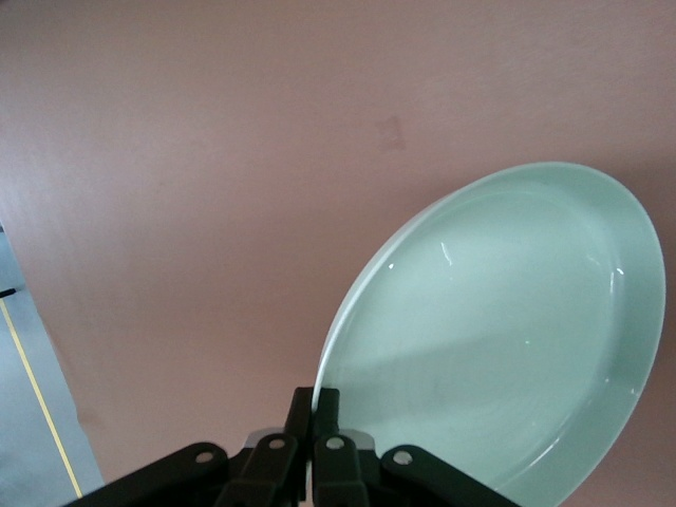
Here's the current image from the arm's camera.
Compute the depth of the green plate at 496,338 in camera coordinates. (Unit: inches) 7.2 in
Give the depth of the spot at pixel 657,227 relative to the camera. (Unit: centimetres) 29.5 cm
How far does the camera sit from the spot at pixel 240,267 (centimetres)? 47.8 cm
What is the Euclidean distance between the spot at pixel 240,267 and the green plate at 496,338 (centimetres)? 35.1 cm
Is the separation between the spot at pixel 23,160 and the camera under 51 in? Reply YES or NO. YES
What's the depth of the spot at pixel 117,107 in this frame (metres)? 0.484 m
